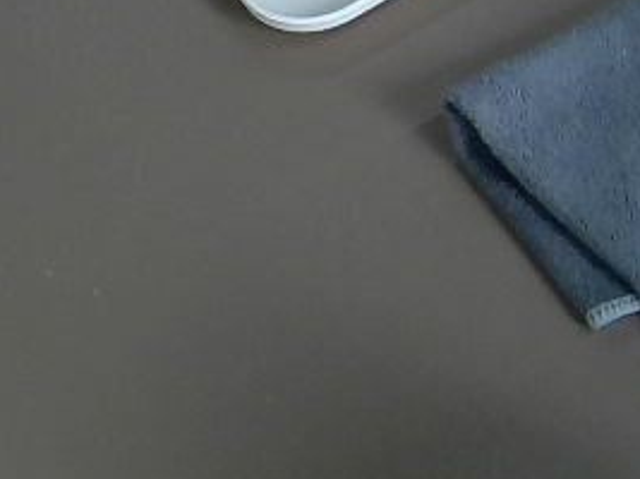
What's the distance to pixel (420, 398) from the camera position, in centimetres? Its depth is about 40.7cm.
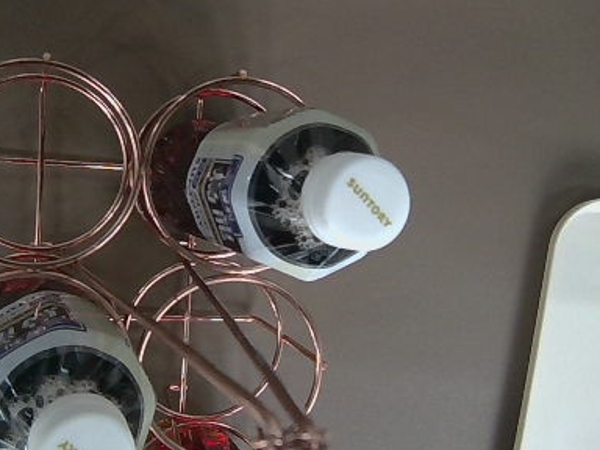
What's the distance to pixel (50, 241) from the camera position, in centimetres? Its depth is about 40.8cm.
